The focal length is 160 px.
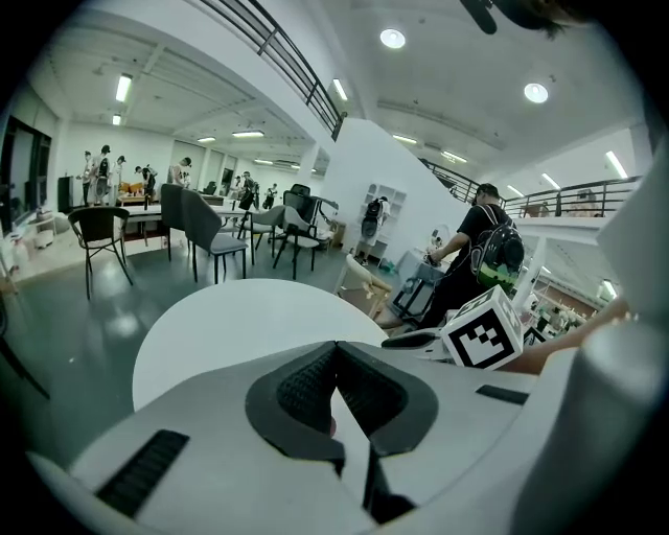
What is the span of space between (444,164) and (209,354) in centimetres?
1019.3

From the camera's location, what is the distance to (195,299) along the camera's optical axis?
11.10 inches

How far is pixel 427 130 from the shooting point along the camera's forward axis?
523.7 cm

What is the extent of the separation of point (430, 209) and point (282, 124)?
4.467 m

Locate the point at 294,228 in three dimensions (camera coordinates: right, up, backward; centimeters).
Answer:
(-48.8, 42.9, -184.9)

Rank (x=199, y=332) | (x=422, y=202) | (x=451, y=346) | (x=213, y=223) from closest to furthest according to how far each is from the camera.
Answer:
1. (x=451, y=346)
2. (x=199, y=332)
3. (x=213, y=223)
4. (x=422, y=202)

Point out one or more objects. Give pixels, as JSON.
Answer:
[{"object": "backpack", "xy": [481, 251]}]

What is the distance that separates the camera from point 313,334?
1.125 feet

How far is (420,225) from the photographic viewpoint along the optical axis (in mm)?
3840

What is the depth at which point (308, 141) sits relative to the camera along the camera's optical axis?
342.5cm

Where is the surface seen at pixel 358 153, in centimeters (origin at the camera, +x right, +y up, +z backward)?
(66.5, 318.5, -398.1)

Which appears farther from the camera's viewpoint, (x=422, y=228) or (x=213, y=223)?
(x=422, y=228)

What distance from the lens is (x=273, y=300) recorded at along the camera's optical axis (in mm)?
394

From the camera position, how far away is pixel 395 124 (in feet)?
18.997

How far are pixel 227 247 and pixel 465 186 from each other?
7.444 m

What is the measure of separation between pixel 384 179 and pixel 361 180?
0.631 m

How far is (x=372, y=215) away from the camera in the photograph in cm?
325.2

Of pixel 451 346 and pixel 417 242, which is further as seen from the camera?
pixel 417 242
